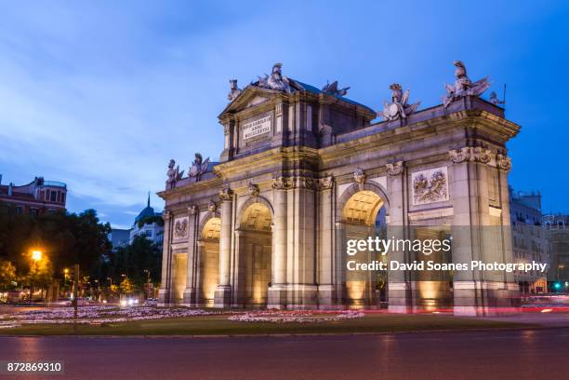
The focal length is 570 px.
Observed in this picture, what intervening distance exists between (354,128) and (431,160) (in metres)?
13.2

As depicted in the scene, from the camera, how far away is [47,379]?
36.9 feet

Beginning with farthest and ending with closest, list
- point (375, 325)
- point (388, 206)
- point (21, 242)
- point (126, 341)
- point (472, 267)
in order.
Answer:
point (21, 242) → point (388, 206) → point (472, 267) → point (375, 325) → point (126, 341)

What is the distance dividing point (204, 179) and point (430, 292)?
31315 millimetres

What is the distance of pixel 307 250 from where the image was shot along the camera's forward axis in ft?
154

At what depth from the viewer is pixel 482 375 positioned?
11.4 metres

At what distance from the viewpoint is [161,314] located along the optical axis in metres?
40.2

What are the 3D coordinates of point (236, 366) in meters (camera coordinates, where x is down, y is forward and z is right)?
(4.05, 13.10, -1.10)

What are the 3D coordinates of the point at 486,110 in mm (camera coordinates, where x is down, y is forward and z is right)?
(-5463, 39125, 13897)

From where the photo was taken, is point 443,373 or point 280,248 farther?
point 280,248

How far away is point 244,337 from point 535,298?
2410 inches

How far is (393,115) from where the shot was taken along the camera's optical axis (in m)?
43.3

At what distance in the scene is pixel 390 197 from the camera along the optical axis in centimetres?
4231

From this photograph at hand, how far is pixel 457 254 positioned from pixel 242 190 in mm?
22259

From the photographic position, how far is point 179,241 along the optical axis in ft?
219

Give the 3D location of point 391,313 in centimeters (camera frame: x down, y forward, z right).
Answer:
(840, 3881, 732)

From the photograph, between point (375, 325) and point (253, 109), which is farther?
point (253, 109)

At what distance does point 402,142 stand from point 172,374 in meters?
33.1

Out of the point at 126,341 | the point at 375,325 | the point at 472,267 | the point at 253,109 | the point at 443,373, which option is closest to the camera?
the point at 443,373

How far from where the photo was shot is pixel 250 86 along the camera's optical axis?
2088 inches

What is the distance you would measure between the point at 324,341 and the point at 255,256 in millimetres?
34390

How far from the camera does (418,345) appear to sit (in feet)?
58.0
